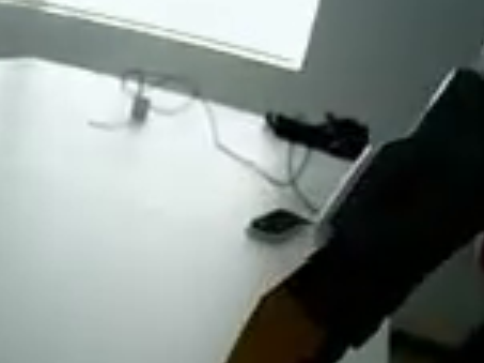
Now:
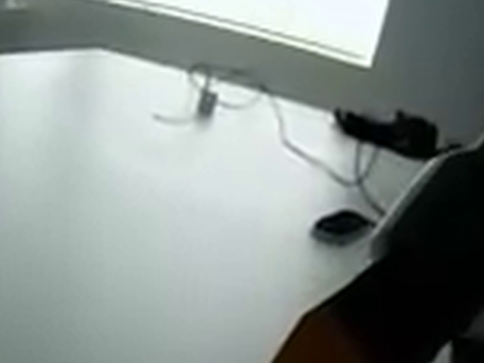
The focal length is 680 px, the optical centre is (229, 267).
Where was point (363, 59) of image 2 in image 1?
[293, 63]
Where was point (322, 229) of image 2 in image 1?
[257, 229]
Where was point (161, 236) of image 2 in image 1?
[104, 237]
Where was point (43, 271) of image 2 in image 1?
out of view
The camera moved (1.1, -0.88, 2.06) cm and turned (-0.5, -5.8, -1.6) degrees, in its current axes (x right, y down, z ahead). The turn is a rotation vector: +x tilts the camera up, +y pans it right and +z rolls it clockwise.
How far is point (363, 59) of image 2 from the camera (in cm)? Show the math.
In image 1: (293, 63)
Lens distortion: too large to triangulate
Depth by eye ≈ 229.9 cm
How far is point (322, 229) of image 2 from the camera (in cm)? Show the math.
In image 1: (257, 229)
Lens distortion: small
Corrected for the turn = (257, 229) rotated by (0.5, 5.8, 1.6) degrees = (328, 224)
Parallax in x = 328 − 322 = 6 px, too small to triangulate
Depth by eye ≈ 90.5 cm
